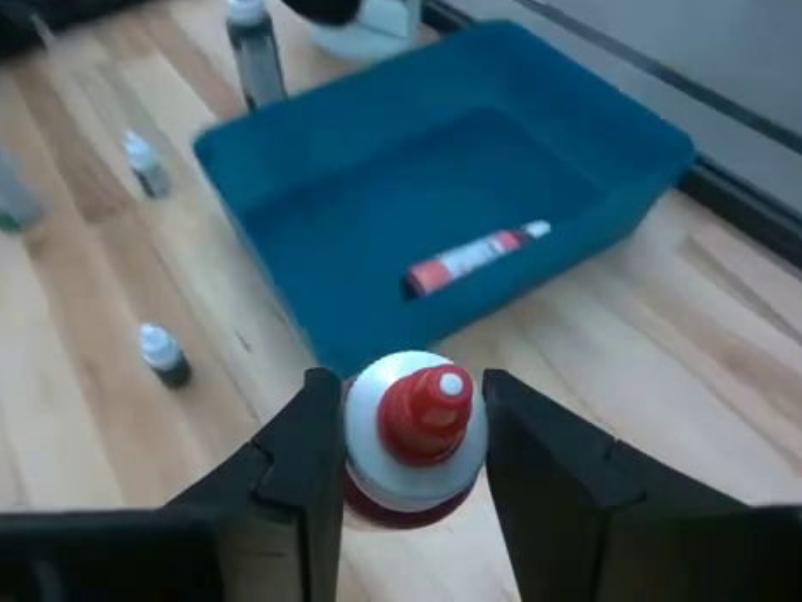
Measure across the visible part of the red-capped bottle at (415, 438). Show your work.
Physical size ≈ 3.3 cm
Opposite edges: (415, 352), (415, 526)
Apparent size = 526 − 352 = 174 px
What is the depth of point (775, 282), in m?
0.345
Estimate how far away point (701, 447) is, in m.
0.287
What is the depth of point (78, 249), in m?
0.394
